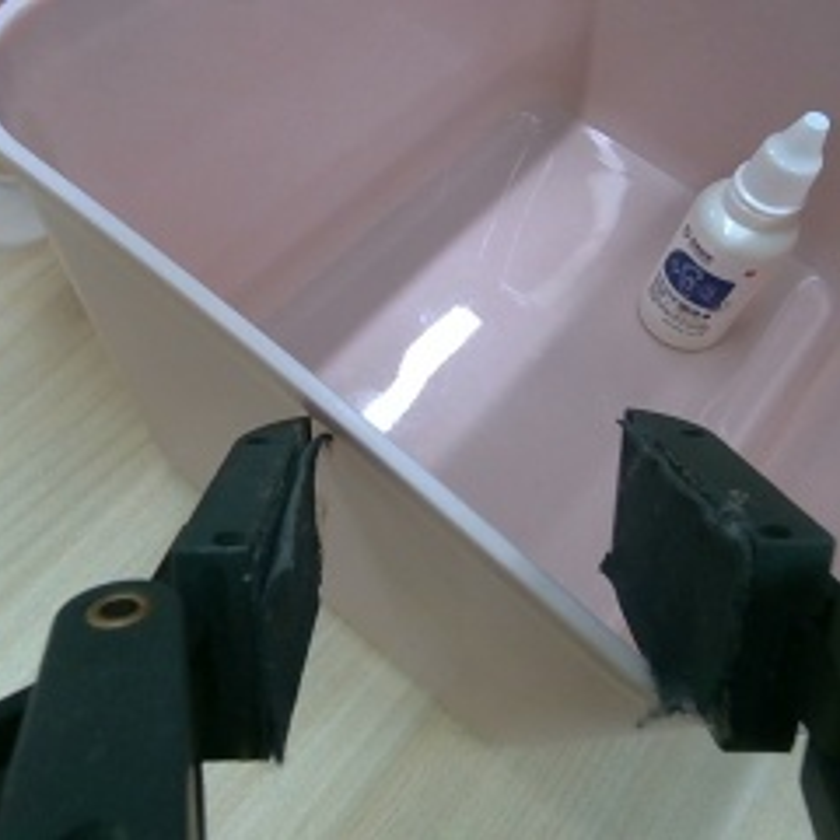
**Question:** Estimate the small white bottle's real width, not how big it looks in the image.
**Answer:** The small white bottle: about 0.028m.

**Question:** What's your best estimate of how long the small white bottle is?
**Answer:** My estimate is 0.082m.

**Question:** How much distance separates the camera from the small white bottle?
**Answer:** Close to 0.208m.

